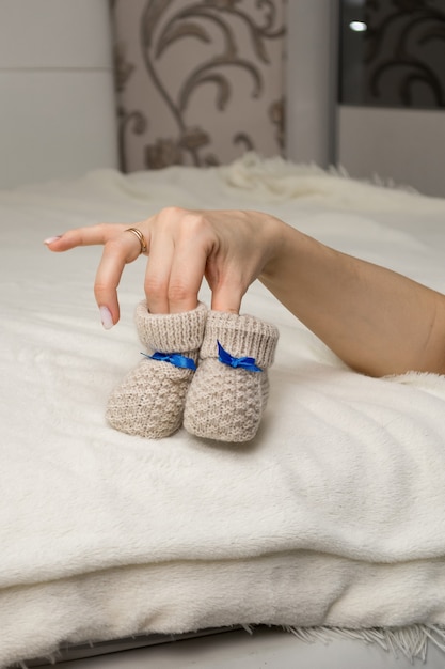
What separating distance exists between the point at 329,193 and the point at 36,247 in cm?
77

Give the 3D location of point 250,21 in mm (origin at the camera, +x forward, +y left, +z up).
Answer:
(3027, -98, 1108)

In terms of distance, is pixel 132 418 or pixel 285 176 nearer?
pixel 132 418

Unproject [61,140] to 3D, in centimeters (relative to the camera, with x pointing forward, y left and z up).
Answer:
(283, 54, 64)

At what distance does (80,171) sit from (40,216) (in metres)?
1.11

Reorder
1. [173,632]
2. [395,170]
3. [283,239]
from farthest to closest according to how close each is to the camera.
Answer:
[395,170] > [283,239] > [173,632]

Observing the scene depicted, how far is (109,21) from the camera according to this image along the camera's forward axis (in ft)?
9.35

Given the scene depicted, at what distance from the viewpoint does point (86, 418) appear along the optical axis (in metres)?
0.71

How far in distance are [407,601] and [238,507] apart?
0.49 feet

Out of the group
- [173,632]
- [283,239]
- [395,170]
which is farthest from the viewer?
[395,170]

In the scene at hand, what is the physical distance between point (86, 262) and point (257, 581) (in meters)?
0.83

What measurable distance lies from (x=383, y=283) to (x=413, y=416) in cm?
16

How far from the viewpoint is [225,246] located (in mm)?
694

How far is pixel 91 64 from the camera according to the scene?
9.28 feet

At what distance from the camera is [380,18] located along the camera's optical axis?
8.61 feet

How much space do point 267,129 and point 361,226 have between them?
1665mm

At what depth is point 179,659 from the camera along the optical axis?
0.62 metres

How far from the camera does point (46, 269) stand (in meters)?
1.31

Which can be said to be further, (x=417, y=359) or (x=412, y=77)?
(x=412, y=77)

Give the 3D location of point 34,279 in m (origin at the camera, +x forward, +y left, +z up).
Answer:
(1.23, 0.27, 0.08)

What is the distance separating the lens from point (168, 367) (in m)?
0.67

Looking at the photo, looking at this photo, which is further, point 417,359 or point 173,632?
point 417,359

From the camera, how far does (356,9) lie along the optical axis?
107 inches
